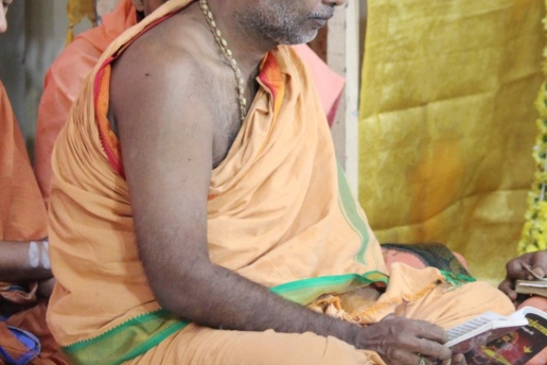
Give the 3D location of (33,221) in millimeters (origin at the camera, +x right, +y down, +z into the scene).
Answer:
(-782, 125, 4781)

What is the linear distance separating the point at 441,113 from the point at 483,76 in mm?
384

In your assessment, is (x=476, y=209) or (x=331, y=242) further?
(x=476, y=209)

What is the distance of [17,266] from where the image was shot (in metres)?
4.60

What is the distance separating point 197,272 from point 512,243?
3284 millimetres

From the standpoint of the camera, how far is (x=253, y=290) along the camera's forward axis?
12.0ft

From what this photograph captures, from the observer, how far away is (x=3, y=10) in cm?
454

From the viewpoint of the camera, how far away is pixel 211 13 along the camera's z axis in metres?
3.83

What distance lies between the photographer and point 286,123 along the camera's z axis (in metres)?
3.91

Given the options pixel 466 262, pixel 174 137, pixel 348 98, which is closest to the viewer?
pixel 174 137

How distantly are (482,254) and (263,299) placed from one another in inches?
119

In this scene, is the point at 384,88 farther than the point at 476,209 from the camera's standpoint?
No

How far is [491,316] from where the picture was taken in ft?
12.1

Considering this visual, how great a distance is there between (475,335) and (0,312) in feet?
5.89

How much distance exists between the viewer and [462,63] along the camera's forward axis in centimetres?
595

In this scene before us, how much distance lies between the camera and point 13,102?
7.24 m

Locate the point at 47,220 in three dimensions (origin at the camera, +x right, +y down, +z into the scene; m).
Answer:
(-0.74, 0.12, 4.79)

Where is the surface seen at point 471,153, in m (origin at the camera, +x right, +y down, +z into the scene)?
(0.85, -0.12, 6.22)

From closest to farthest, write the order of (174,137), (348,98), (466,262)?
1. (174,137)
2. (348,98)
3. (466,262)

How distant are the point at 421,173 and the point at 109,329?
91.6 inches

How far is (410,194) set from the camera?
19.0 feet

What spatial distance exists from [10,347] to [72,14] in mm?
1682

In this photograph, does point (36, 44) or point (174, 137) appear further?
point (36, 44)
